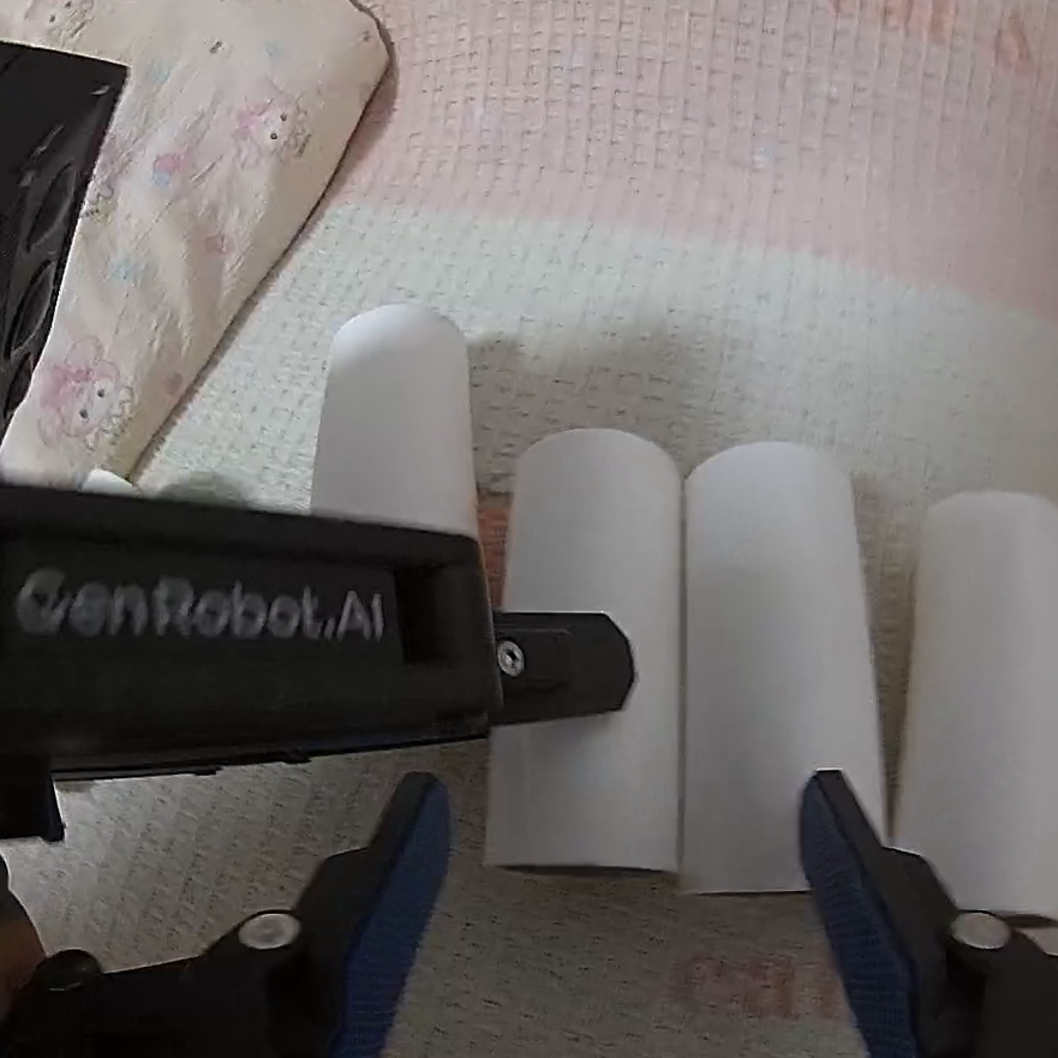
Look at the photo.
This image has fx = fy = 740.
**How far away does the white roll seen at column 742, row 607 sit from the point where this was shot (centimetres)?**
~15 centimeters

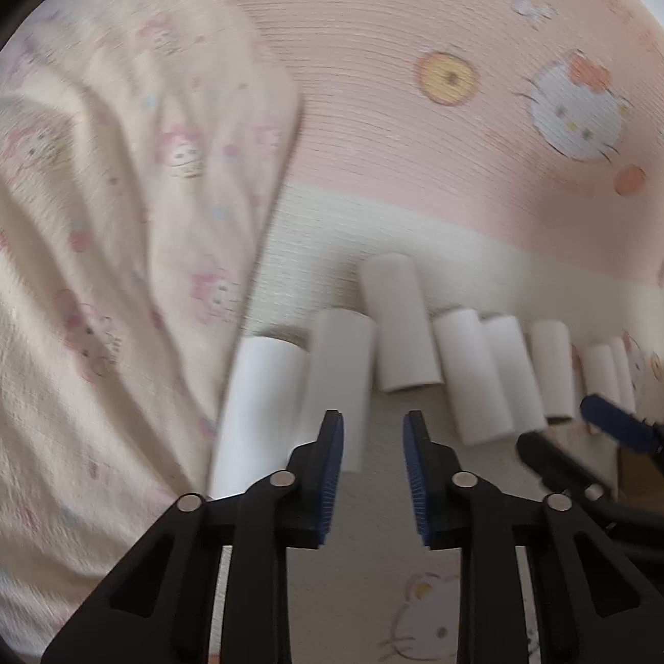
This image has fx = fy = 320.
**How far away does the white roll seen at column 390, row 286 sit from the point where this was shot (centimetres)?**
~22 centimeters

